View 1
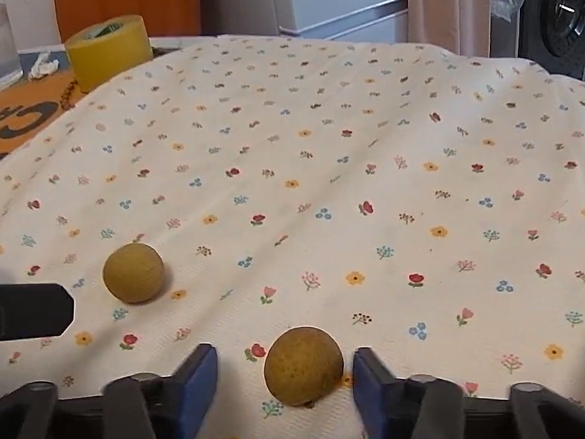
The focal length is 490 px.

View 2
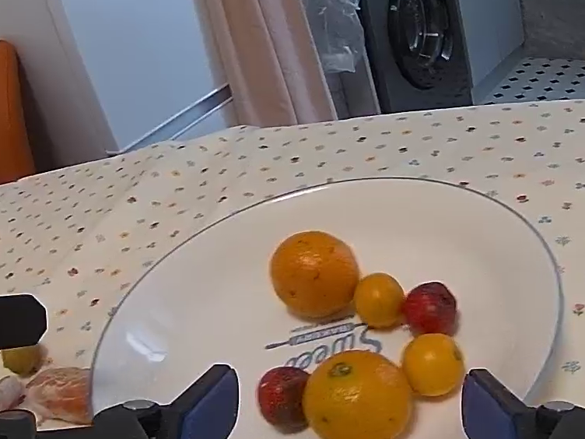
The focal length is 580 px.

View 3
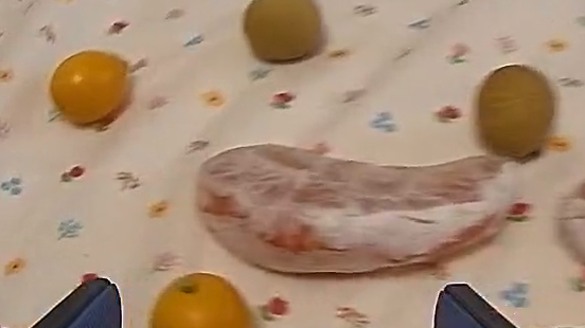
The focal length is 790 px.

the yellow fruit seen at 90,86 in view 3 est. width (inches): 1.1
